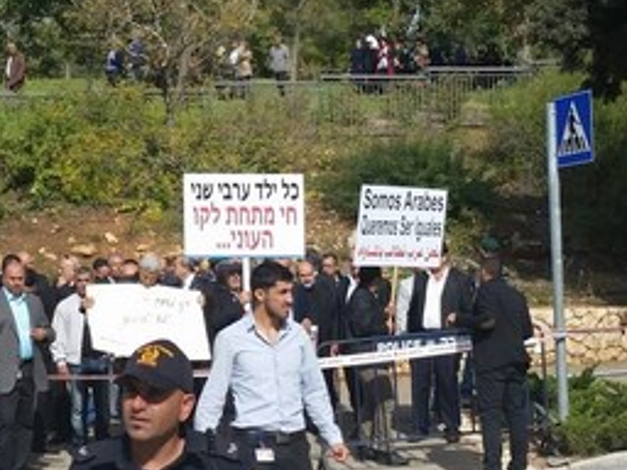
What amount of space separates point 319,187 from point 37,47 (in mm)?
23185

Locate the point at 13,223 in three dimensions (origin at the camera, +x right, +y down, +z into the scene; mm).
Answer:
(-4583, -171, 28397)

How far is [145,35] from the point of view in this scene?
117ft

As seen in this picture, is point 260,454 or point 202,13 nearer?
point 260,454

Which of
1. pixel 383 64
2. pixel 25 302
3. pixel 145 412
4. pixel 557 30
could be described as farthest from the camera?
pixel 383 64

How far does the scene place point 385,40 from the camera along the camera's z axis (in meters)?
39.5

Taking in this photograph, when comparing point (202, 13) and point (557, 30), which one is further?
point (202, 13)

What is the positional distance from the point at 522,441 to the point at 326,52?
127ft

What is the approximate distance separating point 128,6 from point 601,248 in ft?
37.2

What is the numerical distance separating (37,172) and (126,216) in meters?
1.60

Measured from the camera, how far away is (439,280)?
19131 mm

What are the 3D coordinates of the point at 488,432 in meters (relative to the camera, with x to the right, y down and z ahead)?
(1.43, 1.62, 15.49)

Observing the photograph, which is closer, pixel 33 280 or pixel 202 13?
pixel 33 280

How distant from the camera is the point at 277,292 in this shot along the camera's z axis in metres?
9.78

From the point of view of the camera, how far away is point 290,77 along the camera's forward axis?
39.8 metres

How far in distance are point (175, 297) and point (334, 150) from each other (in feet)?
50.2

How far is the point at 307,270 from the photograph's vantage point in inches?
719

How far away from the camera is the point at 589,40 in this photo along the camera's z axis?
26.6 m

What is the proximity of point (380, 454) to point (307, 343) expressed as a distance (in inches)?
303

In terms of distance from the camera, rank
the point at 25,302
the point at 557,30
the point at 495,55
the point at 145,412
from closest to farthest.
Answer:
the point at 145,412 < the point at 25,302 < the point at 557,30 < the point at 495,55

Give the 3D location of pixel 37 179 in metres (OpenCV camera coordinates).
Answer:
(-4.28, -0.86, 28.92)

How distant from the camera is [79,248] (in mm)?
27731

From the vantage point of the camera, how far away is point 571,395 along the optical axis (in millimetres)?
18023
